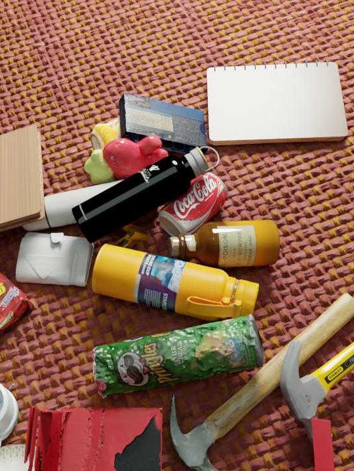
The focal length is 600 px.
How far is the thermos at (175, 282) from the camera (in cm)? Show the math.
Edges: (92, 267), (254, 306)
Real span across the line of sight ≈ 24.0 cm
Span in the image = √((254 - 92)² + (306 - 267)²) = 167 px
Depth = focal length × real span / span in the image = 600 × 24.0 / 167 = 86.2 cm
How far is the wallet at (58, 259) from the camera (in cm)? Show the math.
Edges: (17, 258), (92, 258)
Real span across the line of sight ≈ 11.6 cm
Span in the image = 92 - 17 = 75 px
Depth = focal length × real span / span in the image = 600 × 11.6 / 75 = 92.8 cm
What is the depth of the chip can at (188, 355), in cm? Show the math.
Edges: (93, 373), (261, 339)
Real span across the line of sight ≈ 22.9 cm
Span in the image = √((261 - 93)² + (373 - 339)²) = 171 px
Depth = focal length × real span / span in the image = 600 × 22.9 / 171 = 80.4 cm
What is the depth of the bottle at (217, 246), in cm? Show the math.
Edges: (168, 247), (280, 242)
Real span across the line of sight ≈ 16.5 cm
Span in the image = √((280 - 168)² + (247 - 242)²) = 112 px
Depth = focal length × real span / span in the image = 600 × 16.5 / 112 = 88.4 cm
